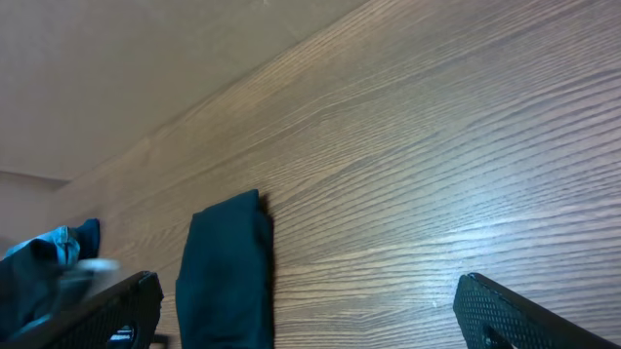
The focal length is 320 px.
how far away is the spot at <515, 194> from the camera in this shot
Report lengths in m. 0.329 m
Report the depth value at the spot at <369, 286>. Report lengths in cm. 38.5 cm
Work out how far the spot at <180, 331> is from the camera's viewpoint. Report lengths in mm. 486 mm
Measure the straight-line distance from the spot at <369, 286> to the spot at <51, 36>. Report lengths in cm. 59.5 cm
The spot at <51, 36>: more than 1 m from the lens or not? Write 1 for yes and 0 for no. 0
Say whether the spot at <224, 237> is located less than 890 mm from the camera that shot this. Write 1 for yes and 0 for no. 1
